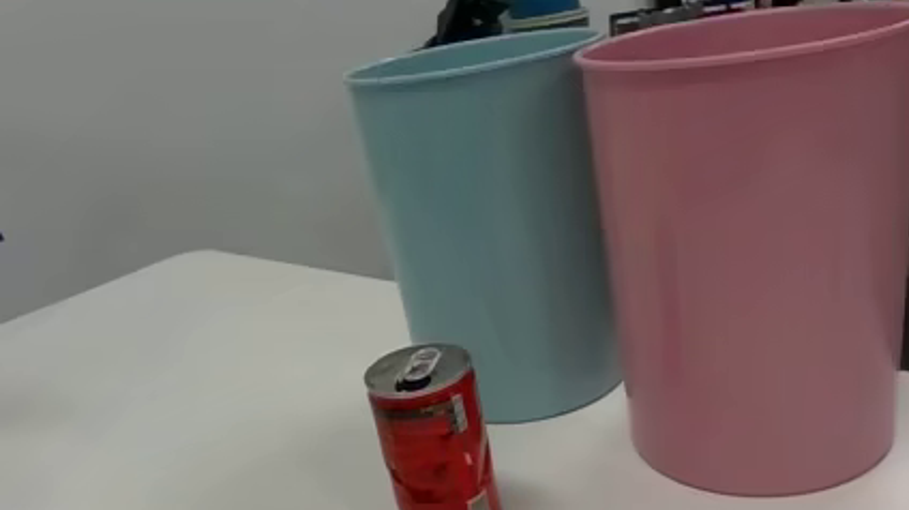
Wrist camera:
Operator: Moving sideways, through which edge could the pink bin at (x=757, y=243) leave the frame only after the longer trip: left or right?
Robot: left
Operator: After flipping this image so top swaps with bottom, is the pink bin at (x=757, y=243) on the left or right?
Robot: right
